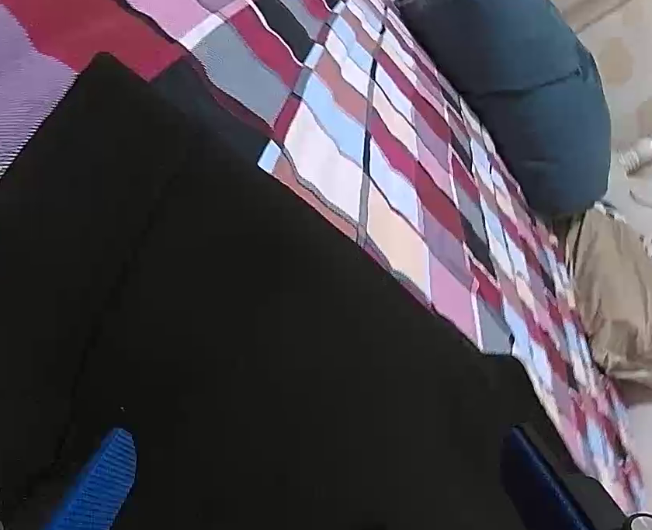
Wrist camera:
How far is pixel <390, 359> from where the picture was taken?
18.0 cm.
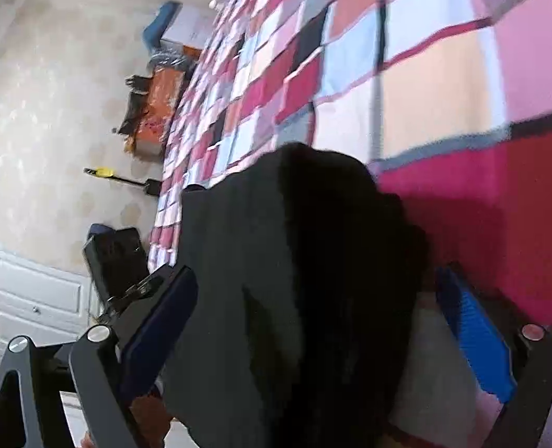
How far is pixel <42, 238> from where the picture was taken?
182.8 cm.
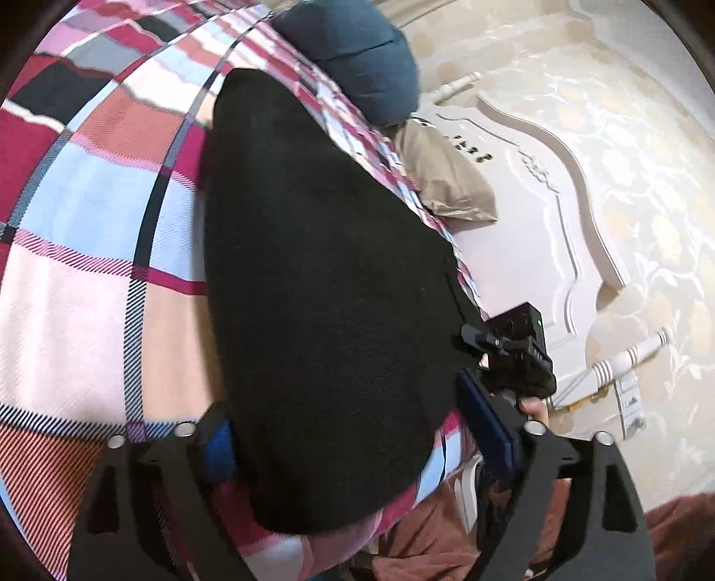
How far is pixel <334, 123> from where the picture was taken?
42.8 cm.
